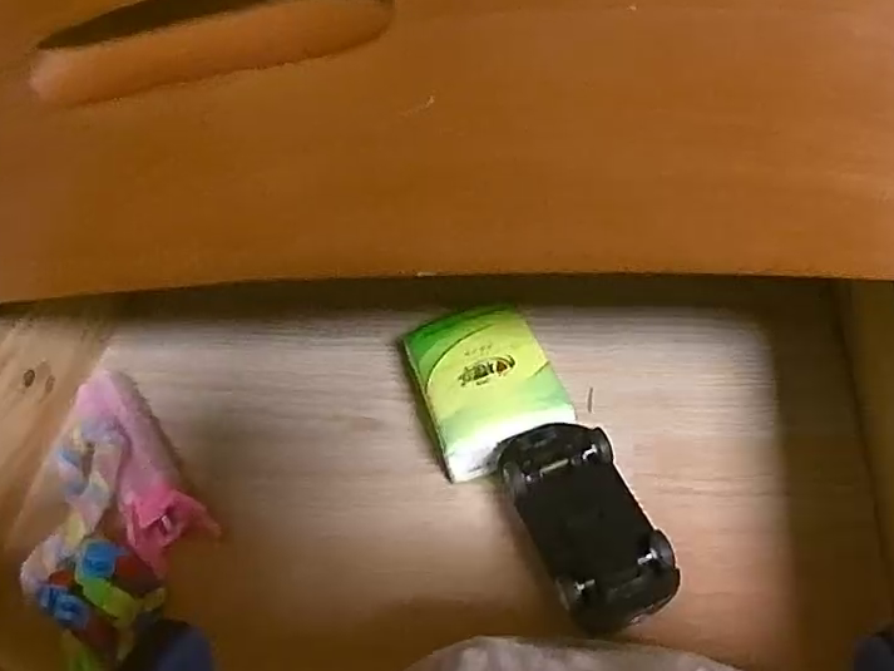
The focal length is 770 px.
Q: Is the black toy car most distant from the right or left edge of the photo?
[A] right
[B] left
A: B
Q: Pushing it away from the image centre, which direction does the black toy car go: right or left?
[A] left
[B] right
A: B
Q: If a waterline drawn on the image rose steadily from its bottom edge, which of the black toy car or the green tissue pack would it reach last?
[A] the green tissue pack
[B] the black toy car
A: A
